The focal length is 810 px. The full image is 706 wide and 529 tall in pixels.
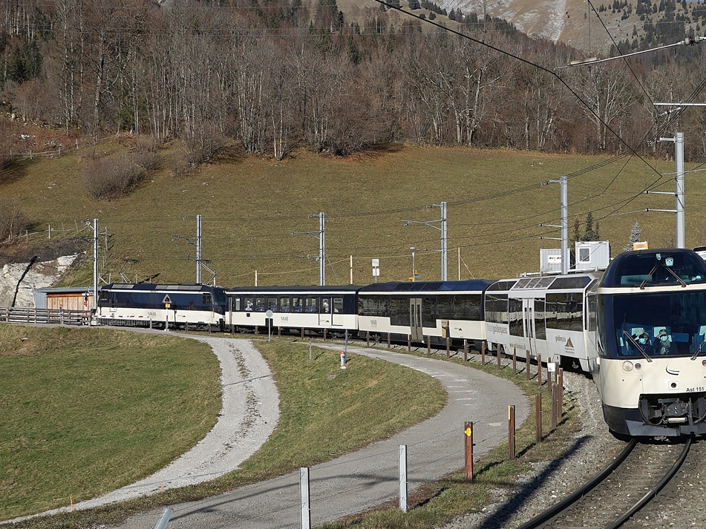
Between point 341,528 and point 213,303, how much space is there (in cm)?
4820

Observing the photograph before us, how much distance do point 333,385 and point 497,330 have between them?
24.0 ft

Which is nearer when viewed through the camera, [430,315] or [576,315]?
[576,315]

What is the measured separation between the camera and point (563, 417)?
2017cm

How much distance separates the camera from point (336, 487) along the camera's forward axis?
47.2 ft

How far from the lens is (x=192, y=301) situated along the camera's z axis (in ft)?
196

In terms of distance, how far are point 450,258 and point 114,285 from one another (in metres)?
29.1

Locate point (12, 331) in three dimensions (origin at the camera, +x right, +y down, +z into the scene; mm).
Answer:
(-22846, 4489, 54185)

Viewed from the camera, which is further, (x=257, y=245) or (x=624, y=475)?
(x=257, y=245)

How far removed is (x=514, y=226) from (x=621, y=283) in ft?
207

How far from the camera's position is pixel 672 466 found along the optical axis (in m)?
14.5

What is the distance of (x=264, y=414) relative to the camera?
99.2 ft

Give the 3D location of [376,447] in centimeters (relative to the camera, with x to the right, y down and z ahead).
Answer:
(51, 412, 1824)

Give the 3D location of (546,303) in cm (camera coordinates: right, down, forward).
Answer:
(645, 129, 2722)

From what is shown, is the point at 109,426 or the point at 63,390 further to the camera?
the point at 63,390

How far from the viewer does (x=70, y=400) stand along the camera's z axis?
36.0 metres

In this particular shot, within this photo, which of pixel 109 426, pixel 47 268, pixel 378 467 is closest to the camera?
pixel 378 467

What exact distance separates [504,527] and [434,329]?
29.3 meters

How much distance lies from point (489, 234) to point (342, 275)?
14.9 m

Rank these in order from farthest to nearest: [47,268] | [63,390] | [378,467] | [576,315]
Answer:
[47,268], [63,390], [576,315], [378,467]

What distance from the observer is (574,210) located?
78.6 metres

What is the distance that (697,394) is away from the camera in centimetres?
1386

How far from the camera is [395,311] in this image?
145 feet
